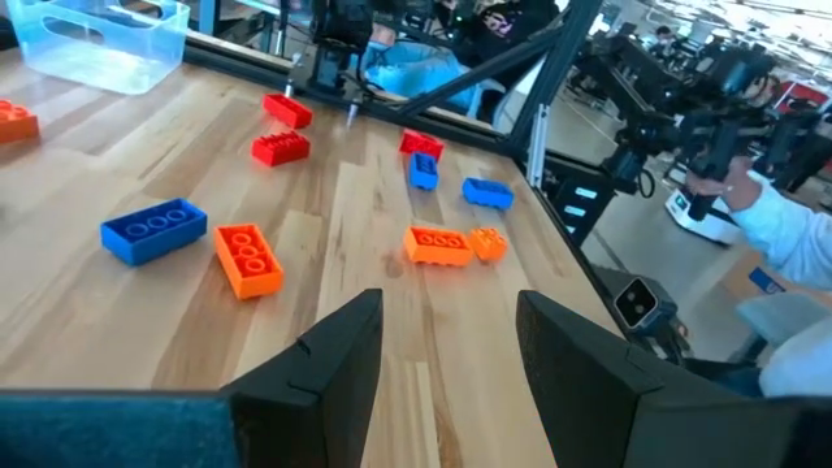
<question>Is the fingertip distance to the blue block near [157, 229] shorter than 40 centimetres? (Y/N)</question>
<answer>Y</answer>
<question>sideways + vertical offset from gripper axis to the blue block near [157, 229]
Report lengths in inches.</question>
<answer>Left 8.1 inches, down 1.8 inches</answer>
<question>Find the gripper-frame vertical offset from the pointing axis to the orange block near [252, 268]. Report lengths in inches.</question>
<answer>Down 3.0 inches</answer>
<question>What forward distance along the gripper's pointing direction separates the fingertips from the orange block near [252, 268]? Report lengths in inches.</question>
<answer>7.7 inches</answer>
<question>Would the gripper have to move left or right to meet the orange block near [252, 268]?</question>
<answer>Left</answer>
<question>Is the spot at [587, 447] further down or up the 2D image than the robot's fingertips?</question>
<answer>Down</answer>
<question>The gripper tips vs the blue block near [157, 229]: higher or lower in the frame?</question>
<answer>Lower</answer>
